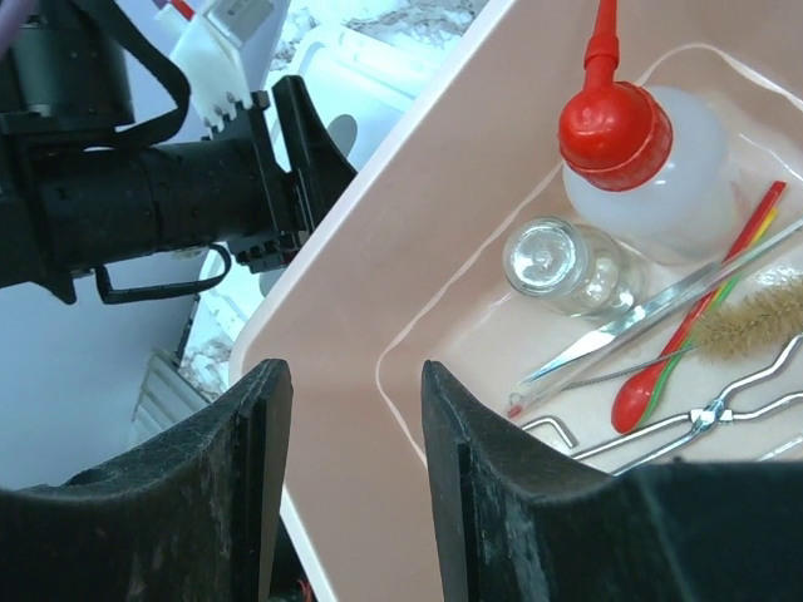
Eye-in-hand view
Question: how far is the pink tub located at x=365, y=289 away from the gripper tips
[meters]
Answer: 0.146 metres

